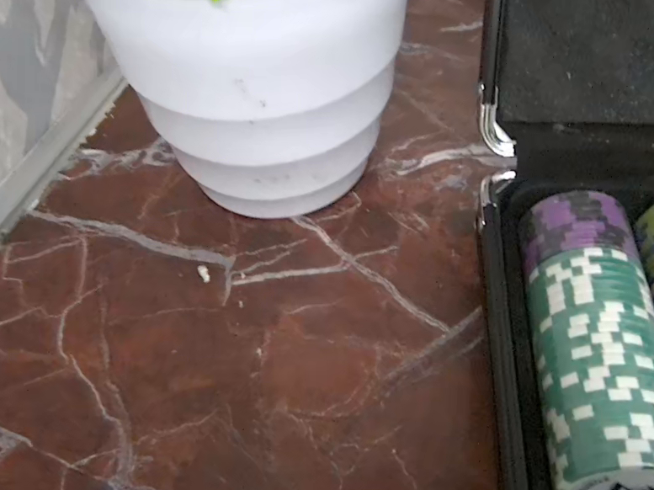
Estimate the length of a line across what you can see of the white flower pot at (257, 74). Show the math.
Real span ≈ 10.2 cm
Opposite edges: (145, 109), (406, 7)
Span in pixels = √((406 - 145)² + (109 - 7)²) = 280 px
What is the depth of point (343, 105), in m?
0.21
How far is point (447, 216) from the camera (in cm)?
26.0
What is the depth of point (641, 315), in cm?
17.1
